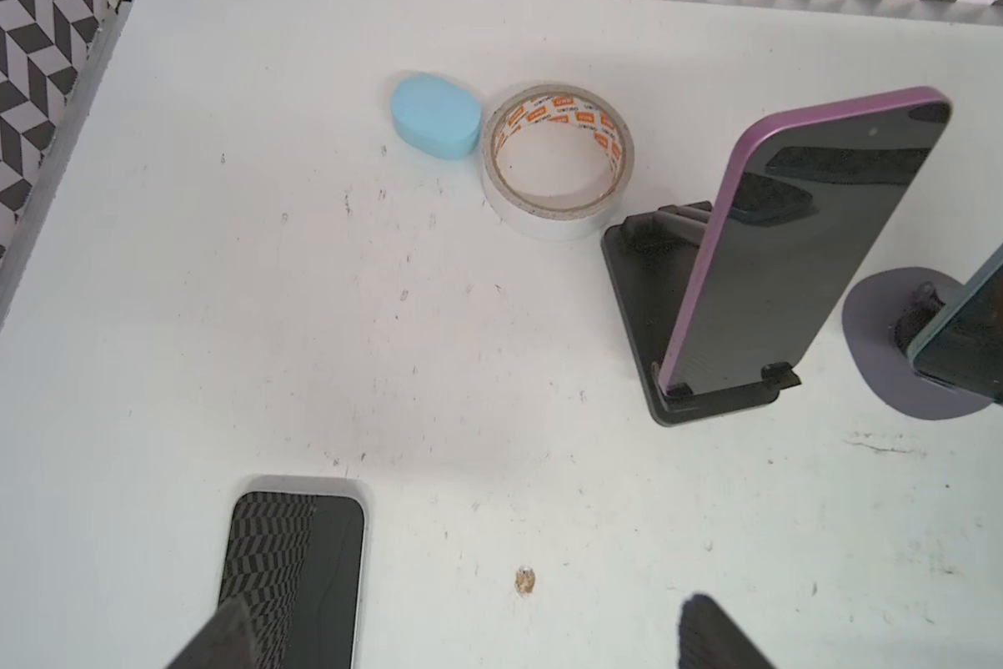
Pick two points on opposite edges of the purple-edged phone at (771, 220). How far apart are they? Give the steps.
Actual size ≈ 14.5 cm
Edges: (664, 394), (846, 100)
Apparent size = √((846 - 664)² + (394 - 100)²) = 346 px
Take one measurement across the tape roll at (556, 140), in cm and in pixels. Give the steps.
Actual size ≈ 9.8 cm
Edges: (552, 83), (563, 240)
Apparent size = √((563 - 552)² + (240 - 83)²) = 157 px
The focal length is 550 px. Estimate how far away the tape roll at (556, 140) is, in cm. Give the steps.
Distance = focal length · actual size / apparent size = 550 · 9.8 / 157 = 34.3 cm
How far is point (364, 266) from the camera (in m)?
0.349
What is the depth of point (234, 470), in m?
0.309
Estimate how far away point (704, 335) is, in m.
0.251
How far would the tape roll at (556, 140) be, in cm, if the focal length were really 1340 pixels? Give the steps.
Distance = focal length · actual size / apparent size = 1340 · 9.8 / 157 = 83.6 cm
